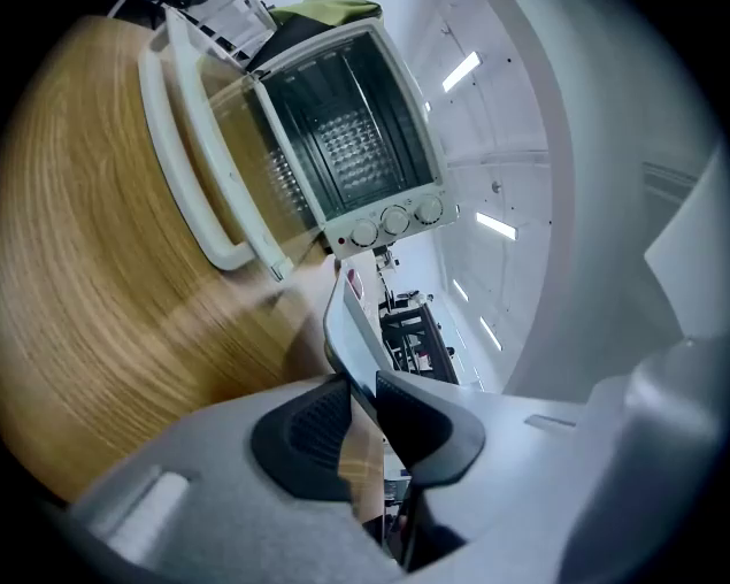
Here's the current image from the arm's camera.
- Distance between the spot at (307, 407) and the spot at (386, 331) please
Answer in inches.
- 45.9 inches
- Is the separation between the spot at (264, 225) and the camera under 10 inches? (yes/no)
- yes
- Find the depth of the spot at (414, 147). Answer in inches.
- 10.4 inches
- How far is the spot at (262, 236) to the spot at (260, 141)? Answer in inches.
- 9.4 inches
- how far is the spot at (313, 410) from the spot at (264, 225) in real life
Answer in inches.
- 5.1 inches
- How far is the spot at (313, 410) from where the picture was taken? Answer in inches.
- 2.8 inches
- How far away from the viewer does the spot at (260, 141) sit? Answer in inches.
- 7.9 inches
- For the spot at (386, 331) and the spot at (307, 407), whose distance to the camera is larger?
- the spot at (386, 331)
